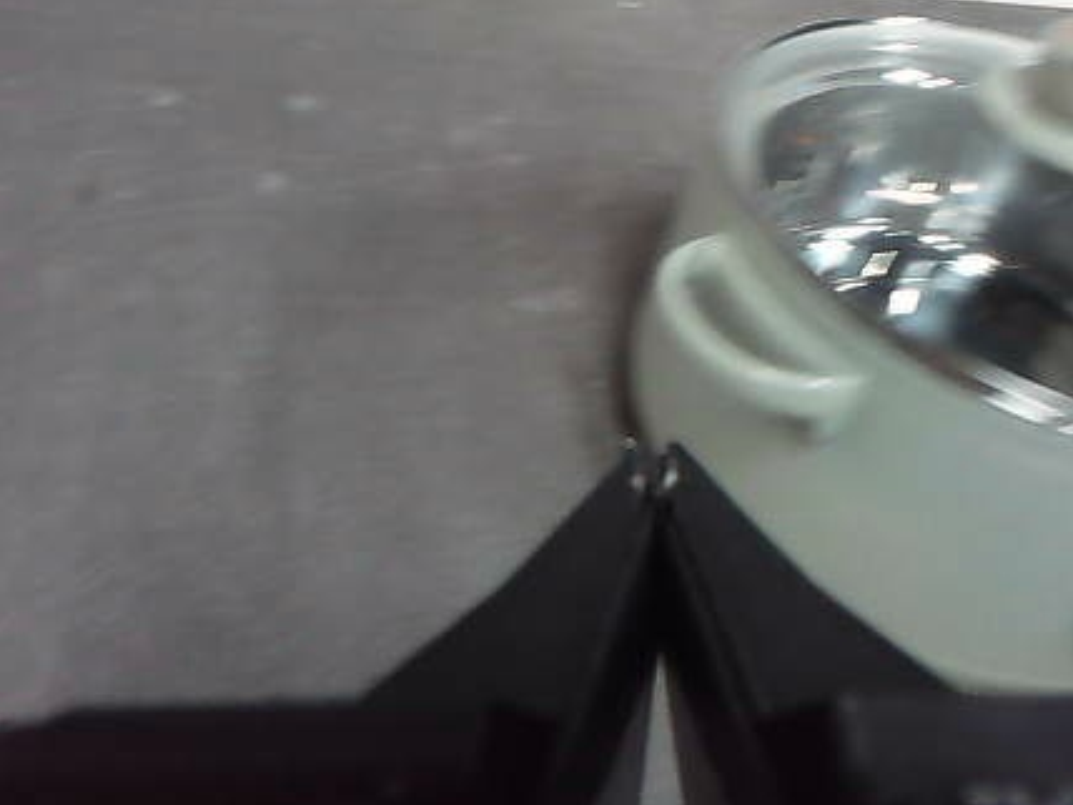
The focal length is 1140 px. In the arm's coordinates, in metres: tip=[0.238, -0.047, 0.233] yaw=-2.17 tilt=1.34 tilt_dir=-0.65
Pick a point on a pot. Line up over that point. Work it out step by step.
Pot: pixel (888, 515)
Going straight down, the gripper lands: below the picture
Error right in the picture ≈ 0.101 m
Error up in the picture ≈ 0.138 m
Picture right, in the arm's axes = (cos(yaw), sin(yaw)) = (cos(-2.17), sin(-2.17)) = (-0.564, -0.826)
Picture up, in the arm's axes = (-sin(yaw), cos(yaw)) = (0.826, -0.564)
Move = error right × picture right + error up × picture up = 0.101 × (-0.564, -0.826) + 0.138 × (0.826, -0.564) = (0.057, -0.161) m
New position = tip + move = (0.238, -0.047) + (0.057, -0.161) = (0.295, -0.208) m
Length of the move = √(0.057² + (-0.161)²) = 0.171 m
Lined up to begin with (within 0.02 m)? 0.171 ≥ 0.02, so no
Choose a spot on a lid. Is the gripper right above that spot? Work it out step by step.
Lid: pixel (1014, 254)
Going straight down, the gripper lands: below the picture
Error right in the picture ≈ 0.196 m
Error up in the picture ≈ 0.321 m
Picture right, in the arm's axes = (cos(yaw), sin(yaw)) = (cos(-2.17), sin(-2.17)) = (-0.564, -0.826)
Picture up, in the arm's axes = (-sin(yaw), cos(yaw)) = (0.826, -0.564)
Move = error right × picture right + error up × picture up = 0.196 × (-0.564, -0.826) + 0.321 × (0.826, -0.564) = (0.155, -0.343) m
New position = tip + move = (0.238, -0.047) + (0.155, -0.343) = (0.393, -0.390) m
Length of the move = √(0.155² + (-0.343)²) = 0.376 m
Lined up (within 0.02 m)? 0.376 ≥ 0.02, so no
